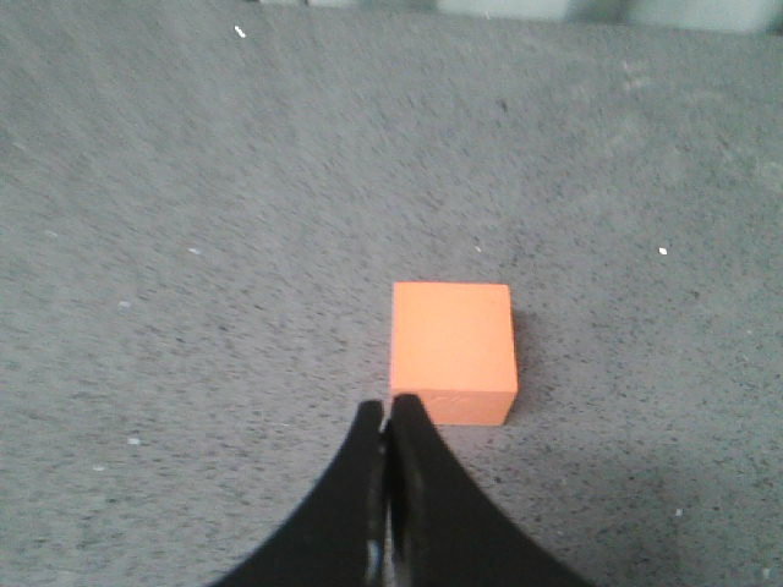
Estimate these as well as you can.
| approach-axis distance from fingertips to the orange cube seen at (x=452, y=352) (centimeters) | 17.1 |
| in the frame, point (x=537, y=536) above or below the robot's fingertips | below |
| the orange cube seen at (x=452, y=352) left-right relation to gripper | right |
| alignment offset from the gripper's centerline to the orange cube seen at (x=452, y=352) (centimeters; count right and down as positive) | [2.8, 6.9] |
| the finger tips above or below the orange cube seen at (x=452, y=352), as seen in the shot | below |
